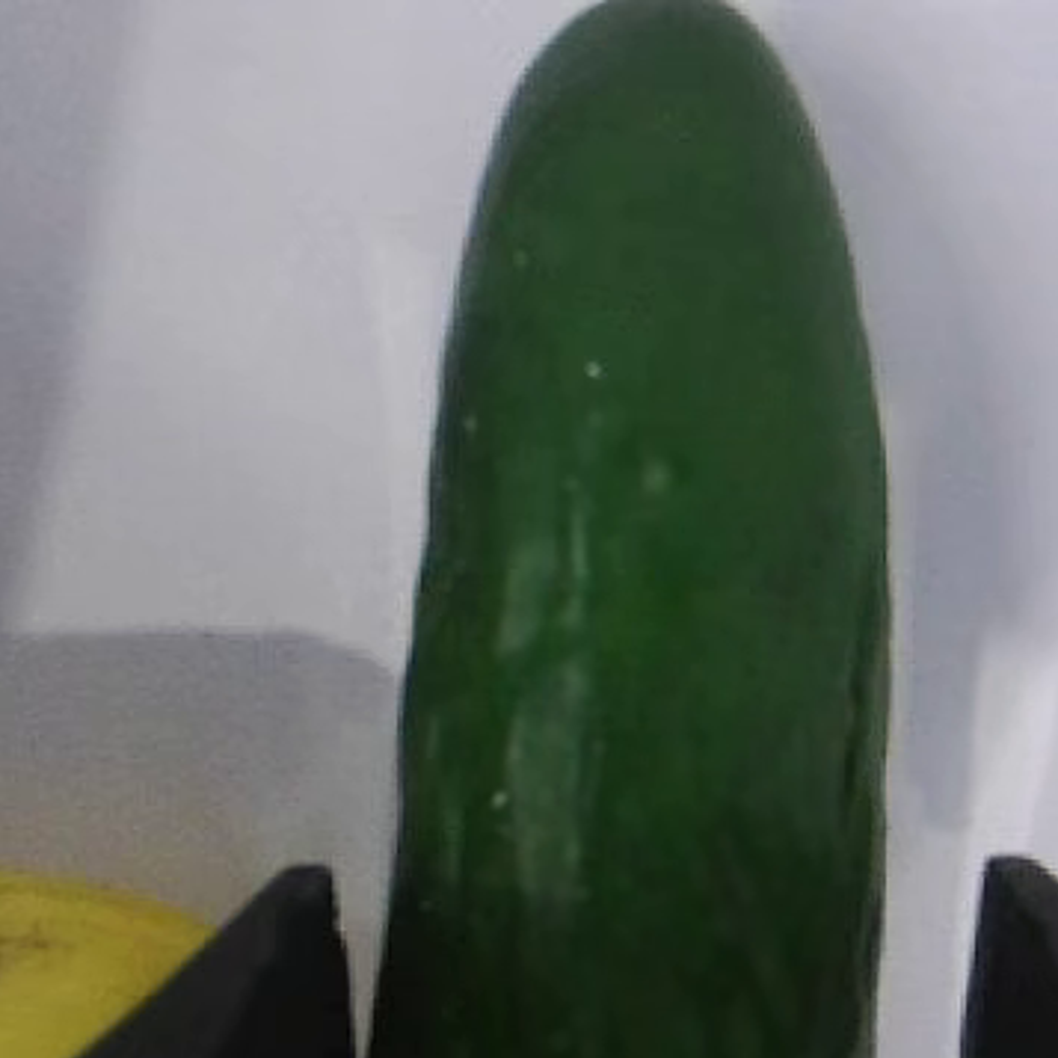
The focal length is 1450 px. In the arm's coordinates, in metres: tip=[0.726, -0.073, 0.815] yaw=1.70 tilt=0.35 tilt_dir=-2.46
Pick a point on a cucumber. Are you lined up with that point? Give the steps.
Cucumber: pixel (632, 742)
Where the gripper would land: (647, 962)
Error right in the picture ≈ 0.002 m
Error up in the picture ≈ 0.022 m
Picture right, in the arm's axes = (cos(yaw), sin(yaw)) = (cos(1.70), sin(1.70)) = (-0.129, 0.992)
Picture up, in the arm's axes = (-sin(yaw), cos(yaw)) = (-0.992, -0.129)
Move = error right × picture right + error up × picture up = 0.002 × (-0.129, 0.992) + 0.022 × (-0.992, -0.129) = (-0.022, -0.001) m
New position = tip + move = (0.726, -0.073) + (-0.022, -0.001) = (0.704, -0.074) m
Length of the move = √((-0.022)² + (-0.001)²) = 0.022 m
Lined up (within 0.02 m)? 0.022 ≥ 0.02, so no
